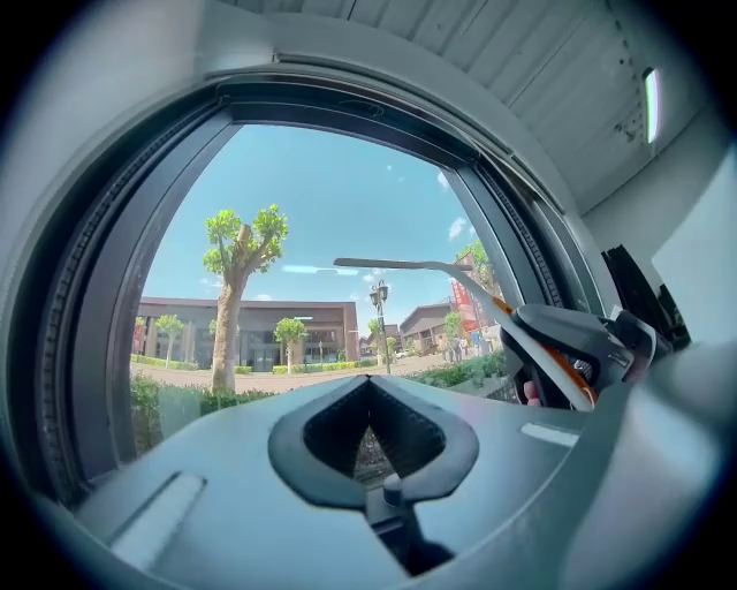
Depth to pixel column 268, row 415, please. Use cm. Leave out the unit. 5.5
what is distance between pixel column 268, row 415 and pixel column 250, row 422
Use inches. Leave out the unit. 0.3
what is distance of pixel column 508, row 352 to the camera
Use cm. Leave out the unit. 11.6
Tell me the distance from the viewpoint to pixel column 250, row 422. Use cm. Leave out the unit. 4.9
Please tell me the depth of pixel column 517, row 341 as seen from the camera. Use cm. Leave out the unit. 10.7
